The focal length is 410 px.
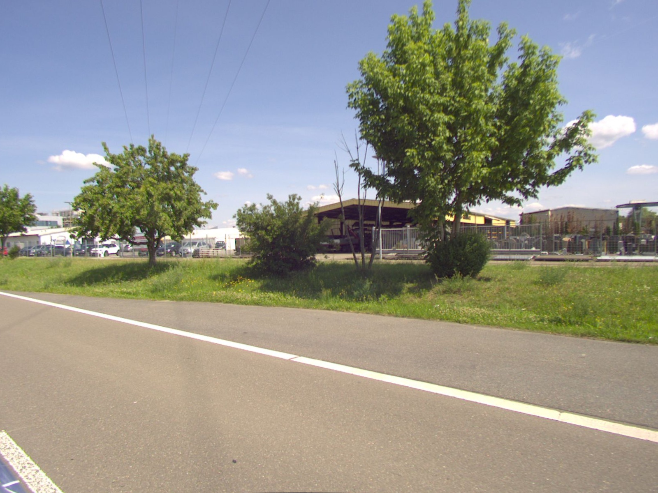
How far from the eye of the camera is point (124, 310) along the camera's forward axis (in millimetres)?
10525

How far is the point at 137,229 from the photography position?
18.7 m

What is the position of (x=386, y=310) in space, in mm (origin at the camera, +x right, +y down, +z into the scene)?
(1332, 1452, 9658)

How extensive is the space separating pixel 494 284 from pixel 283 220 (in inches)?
271

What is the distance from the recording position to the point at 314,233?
610 inches

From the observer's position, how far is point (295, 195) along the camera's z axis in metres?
14.7

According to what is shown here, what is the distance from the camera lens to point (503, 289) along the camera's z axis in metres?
10.3

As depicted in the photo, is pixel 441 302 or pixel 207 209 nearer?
pixel 441 302

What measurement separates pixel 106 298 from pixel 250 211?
221 inches

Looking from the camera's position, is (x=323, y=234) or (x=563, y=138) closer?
(x=563, y=138)

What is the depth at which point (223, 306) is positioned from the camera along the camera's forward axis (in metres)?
11.2

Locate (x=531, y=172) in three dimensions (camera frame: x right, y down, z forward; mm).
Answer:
(5140, -1846, 10835)

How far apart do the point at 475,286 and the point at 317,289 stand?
4402 millimetres

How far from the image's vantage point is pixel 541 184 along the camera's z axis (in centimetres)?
1069

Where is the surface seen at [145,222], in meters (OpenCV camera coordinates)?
(-7.37, -0.93, 16.05)

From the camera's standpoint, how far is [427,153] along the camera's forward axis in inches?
382

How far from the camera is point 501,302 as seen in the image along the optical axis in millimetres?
9518

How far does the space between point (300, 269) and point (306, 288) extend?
1.98m

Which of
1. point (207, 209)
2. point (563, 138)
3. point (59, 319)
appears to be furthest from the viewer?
point (207, 209)

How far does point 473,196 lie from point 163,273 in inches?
490

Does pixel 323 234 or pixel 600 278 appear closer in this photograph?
pixel 600 278

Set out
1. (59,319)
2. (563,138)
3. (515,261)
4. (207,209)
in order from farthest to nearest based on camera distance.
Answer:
1. (207,209)
2. (515,261)
3. (563,138)
4. (59,319)

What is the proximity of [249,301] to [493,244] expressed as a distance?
22.8ft
